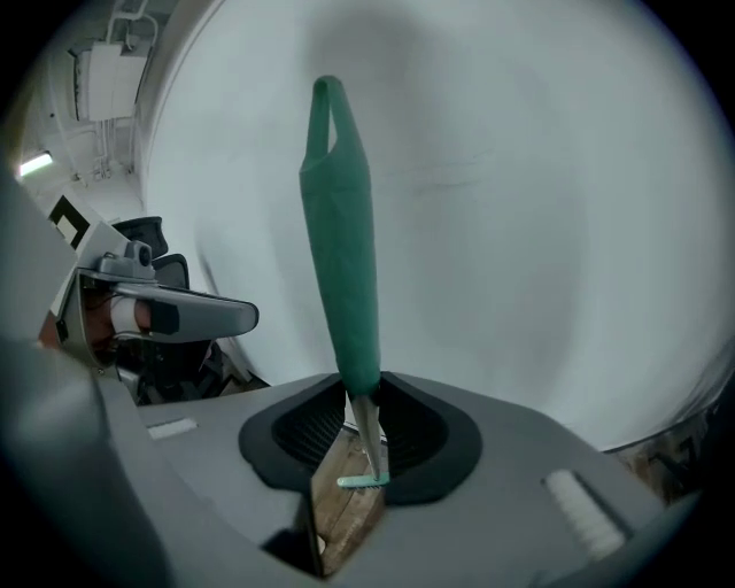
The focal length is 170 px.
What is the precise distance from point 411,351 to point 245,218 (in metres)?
0.56

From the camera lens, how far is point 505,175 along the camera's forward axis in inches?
6.67

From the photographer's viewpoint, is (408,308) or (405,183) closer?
(405,183)

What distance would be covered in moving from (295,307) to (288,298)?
1.30 inches

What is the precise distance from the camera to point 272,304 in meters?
0.54

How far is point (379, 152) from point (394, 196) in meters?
0.07

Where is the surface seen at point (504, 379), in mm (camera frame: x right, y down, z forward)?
(295, 190, 282)

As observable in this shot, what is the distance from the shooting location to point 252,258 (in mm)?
481

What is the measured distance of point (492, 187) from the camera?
18.5cm

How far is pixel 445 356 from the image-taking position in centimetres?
32.8

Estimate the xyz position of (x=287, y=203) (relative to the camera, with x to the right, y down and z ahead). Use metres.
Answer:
(-0.166, -0.185, 0.339)

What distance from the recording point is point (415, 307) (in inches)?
12.36

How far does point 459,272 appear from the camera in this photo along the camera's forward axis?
0.25 metres

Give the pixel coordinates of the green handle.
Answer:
[341, 229]

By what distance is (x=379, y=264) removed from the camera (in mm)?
312

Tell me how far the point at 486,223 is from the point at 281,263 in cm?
44.5

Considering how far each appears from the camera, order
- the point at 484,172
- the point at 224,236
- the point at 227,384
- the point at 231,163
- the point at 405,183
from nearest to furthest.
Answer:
the point at 484,172
the point at 405,183
the point at 231,163
the point at 224,236
the point at 227,384

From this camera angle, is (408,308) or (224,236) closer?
(408,308)
